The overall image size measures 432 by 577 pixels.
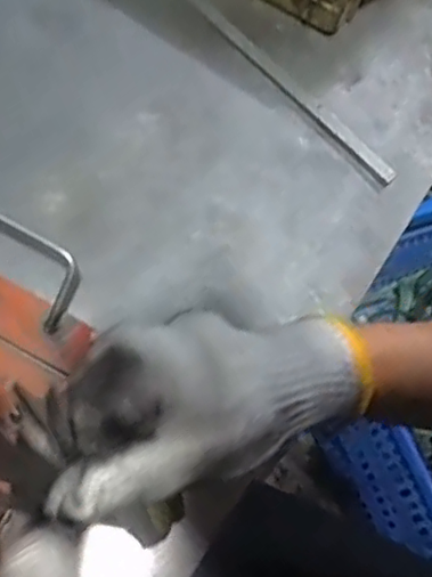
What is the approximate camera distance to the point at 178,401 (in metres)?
0.27

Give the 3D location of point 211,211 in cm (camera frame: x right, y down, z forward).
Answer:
(-0.3, -5.1, 47.4)

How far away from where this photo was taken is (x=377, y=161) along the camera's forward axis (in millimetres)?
493

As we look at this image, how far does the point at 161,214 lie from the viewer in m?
0.47

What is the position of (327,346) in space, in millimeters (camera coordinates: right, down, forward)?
(45, 23, 303)

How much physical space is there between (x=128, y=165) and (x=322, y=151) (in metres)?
0.13

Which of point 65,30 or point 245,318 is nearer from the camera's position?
point 245,318

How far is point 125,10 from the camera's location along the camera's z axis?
1.688 feet

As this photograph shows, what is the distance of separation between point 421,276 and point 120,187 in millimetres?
819

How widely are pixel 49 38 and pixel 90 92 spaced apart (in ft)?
0.17

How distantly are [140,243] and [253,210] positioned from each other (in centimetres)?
7.9

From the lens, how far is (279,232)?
1.567 ft

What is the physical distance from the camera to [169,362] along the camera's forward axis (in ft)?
0.88

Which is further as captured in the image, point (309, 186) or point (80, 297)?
point (309, 186)

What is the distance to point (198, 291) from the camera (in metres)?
0.46

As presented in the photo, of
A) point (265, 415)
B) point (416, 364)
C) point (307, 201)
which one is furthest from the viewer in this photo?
point (307, 201)

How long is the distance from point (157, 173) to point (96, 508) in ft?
0.86

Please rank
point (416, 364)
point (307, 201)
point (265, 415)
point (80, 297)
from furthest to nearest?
point (307, 201)
point (80, 297)
point (416, 364)
point (265, 415)

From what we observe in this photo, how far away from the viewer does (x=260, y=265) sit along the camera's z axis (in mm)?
469

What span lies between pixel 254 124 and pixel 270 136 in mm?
14

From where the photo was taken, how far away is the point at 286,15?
0.53 m

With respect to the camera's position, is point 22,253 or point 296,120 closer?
point 22,253

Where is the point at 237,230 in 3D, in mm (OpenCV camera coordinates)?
(14, -38, 473)
